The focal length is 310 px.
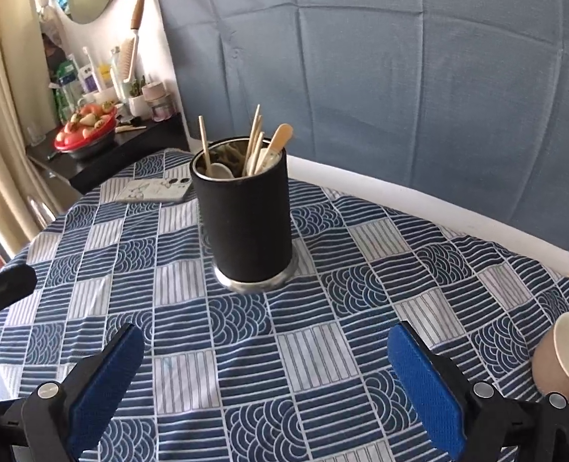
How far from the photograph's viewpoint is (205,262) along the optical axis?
43.2 cm

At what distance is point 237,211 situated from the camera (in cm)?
31.3

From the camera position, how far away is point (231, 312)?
365 millimetres

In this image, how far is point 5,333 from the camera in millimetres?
323

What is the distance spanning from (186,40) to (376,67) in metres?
0.44

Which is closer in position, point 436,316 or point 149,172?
point 436,316

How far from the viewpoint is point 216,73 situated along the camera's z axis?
607mm

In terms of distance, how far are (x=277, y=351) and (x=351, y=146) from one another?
15.06 inches

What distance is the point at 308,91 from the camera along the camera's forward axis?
0.52 metres

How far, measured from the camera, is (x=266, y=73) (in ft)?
1.77

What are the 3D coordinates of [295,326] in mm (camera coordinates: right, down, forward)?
(14, 111, 347)

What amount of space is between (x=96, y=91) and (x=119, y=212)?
57.4 centimetres

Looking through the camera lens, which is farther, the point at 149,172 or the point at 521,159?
the point at 149,172

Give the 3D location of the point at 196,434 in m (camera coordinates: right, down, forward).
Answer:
(-0.084, 0.202, 0.250)

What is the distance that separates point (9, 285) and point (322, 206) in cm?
45.6

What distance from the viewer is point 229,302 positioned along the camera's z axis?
378 millimetres

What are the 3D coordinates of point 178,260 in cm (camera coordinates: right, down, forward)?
(-15.5, 4.3, 43.4)

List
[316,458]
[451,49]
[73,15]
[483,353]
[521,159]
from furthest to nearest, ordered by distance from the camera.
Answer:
1. [73,15]
2. [521,159]
3. [451,49]
4. [483,353]
5. [316,458]

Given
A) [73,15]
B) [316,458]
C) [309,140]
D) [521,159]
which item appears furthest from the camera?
[73,15]

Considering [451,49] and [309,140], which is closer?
[451,49]

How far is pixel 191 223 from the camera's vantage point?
1.615 ft

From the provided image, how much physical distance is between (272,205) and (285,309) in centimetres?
12.8

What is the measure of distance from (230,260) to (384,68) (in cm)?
36.4
